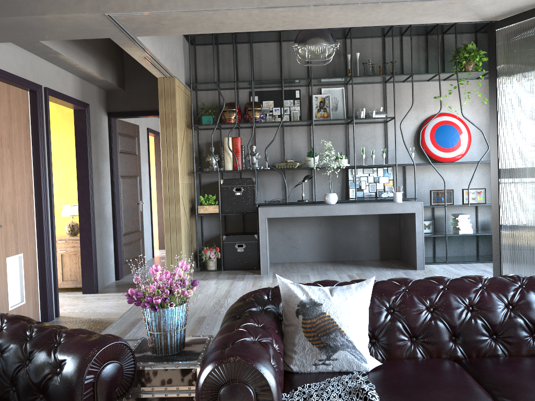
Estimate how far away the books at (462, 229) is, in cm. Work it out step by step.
Edge pixels: (452, 230), (472, 228)
Physical size ≈ 27.9 cm
Size in pixels = √((472 − 452)² + (230 − 228)²) = 20 px
Focal length ≈ 460 px
Depth = focal length × physical size ÷ size in pixels = 460 × 27.9 ÷ 20 = 641.7 cm
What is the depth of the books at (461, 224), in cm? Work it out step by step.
Edge pixels: (451, 224), (472, 224)
Physical size ≈ 28.8 cm
Size in pixels = 472 − 451 = 21 px
Depth = focal length × physical size ÷ size in pixels = 460 × 28.8 ÷ 21 = 630.9 cm
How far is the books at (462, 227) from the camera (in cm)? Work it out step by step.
Edge pixels: (452, 228), (471, 225)
Physical size ≈ 26.4 cm
Size in pixels = √((471 − 452)² + (228 − 225)²) = 19 px
Depth = focal length × physical size ÷ size in pixels = 460 × 26.4 ÷ 19 = 639.2 cm
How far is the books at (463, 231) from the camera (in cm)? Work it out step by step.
Edge pixels: (452, 231), (473, 231)
Physical size ≈ 28.5 cm
Size in pixels = 473 − 452 = 21 px
Depth = focal length × physical size ÷ size in pixels = 460 × 28.5 ÷ 21 = 624.3 cm
